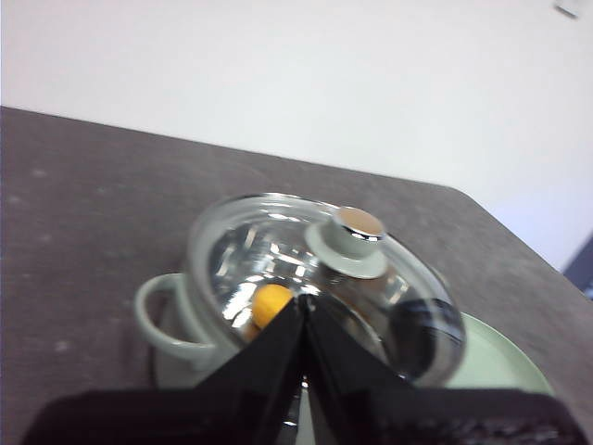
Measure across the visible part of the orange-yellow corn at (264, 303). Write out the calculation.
Actual size ≈ 4.0 cm
Endpoints: (251, 318), (282, 286)
Apparent size = sqrt((282 - 251)^2 + (318 - 286)^2) = 45 px
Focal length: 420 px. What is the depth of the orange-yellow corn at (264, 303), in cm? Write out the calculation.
Depth = focal length * actual size / apparent size = 420 * 4.0 / 45 = 37.3 cm
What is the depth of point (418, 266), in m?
0.428
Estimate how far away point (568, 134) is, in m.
1.199
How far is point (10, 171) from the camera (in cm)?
54.5
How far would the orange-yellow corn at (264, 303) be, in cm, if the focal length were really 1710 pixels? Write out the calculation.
Depth = focal length * actual size / apparent size = 1710 * 4.0 / 45 = 152.0 cm
